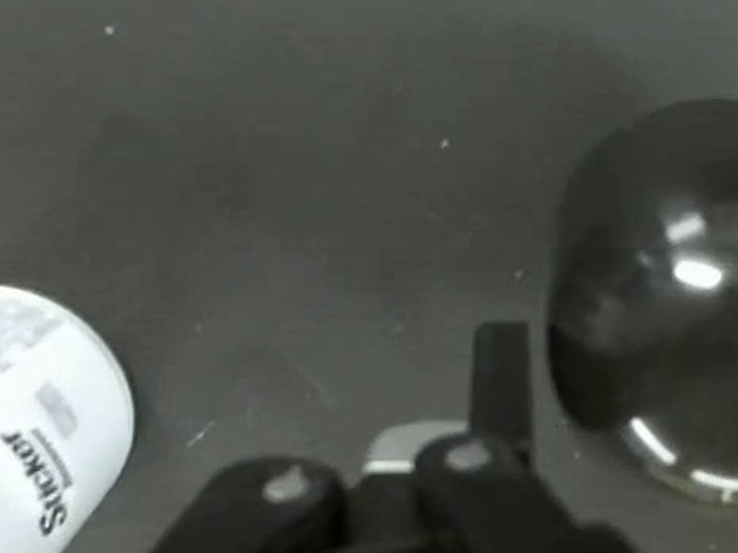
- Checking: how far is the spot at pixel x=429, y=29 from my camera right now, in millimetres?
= 213
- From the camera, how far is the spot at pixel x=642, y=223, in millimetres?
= 157
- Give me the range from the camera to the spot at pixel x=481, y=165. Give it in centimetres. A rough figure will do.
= 22
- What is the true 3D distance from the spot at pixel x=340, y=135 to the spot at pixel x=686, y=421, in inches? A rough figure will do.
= 4
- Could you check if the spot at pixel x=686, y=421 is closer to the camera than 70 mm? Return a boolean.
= False
